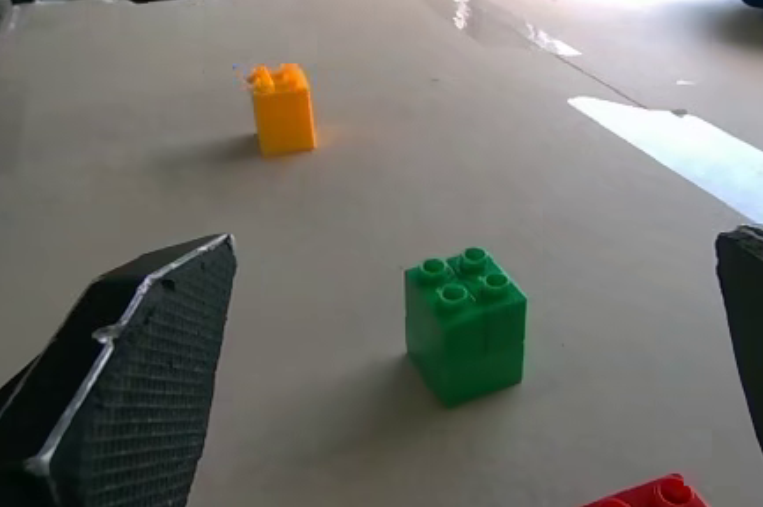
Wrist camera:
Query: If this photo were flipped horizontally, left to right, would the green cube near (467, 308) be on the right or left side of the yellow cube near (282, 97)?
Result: left
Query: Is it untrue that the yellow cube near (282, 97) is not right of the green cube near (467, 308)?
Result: no
